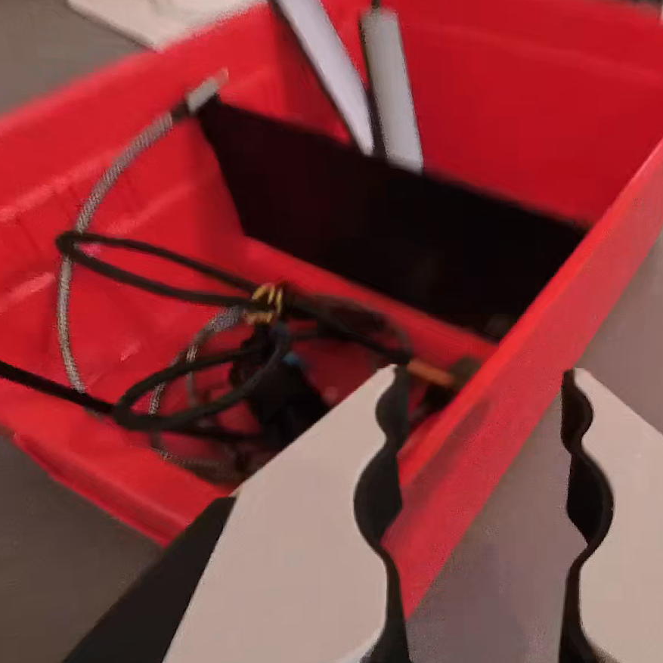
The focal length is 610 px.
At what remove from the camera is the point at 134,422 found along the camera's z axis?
224 mm

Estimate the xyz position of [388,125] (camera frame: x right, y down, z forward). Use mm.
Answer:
(33, -97, 321)

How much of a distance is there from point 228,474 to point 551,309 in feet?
0.466

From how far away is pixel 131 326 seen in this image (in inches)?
12.20

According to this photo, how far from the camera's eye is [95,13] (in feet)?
2.151

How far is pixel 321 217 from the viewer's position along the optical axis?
304 mm

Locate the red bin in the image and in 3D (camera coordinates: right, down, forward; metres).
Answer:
(531, 95), at (0.109, -0.122, 0.330)

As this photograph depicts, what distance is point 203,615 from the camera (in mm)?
77

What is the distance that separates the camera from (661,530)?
0.075m

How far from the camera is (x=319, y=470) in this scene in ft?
0.333

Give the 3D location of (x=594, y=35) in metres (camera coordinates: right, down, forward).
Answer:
(0.130, -0.141, 0.298)

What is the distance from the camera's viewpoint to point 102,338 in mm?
302

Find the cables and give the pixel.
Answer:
(229, 320)

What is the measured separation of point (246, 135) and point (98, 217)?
0.071 meters
